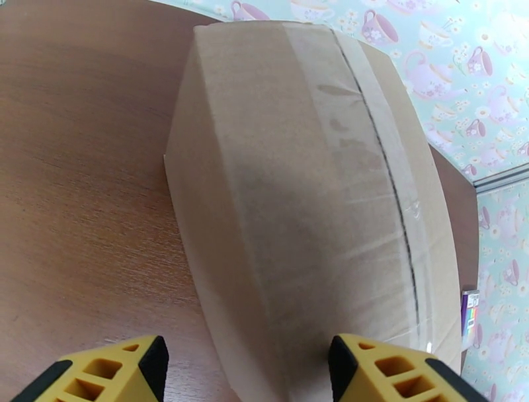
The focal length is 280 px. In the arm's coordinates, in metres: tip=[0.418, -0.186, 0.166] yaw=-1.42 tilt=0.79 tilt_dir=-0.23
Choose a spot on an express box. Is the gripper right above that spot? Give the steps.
Express box: pixel (303, 184)
Where the gripper would land: (189, 302)
Gap right in the picture ≈ 0.016 m
Gap up in the picture ≈ 0.059 m
Picture right, in the arm's axes = (cos(yaw), sin(yaw)) = (cos(-1.42), sin(-1.42)) = (0.150, -0.989)
Picture up, in the arm's axes = (-sin(yaw), cos(yaw)) = (0.989, 0.150)
Move = gap right × picture right + gap up × picture up = 0.016 × (0.150, -0.989) + 0.059 × (0.989, 0.150) = (0.061, -0.007) m
Target = tip + move = (0.418, -0.186) + (0.061, -0.007) = (0.479, -0.193) m
Distance to move = √(0.061² + (-0.007)²) = 0.061 m
Lined up (within 0.02 m)? 0.061 ≥ 0.02, so no
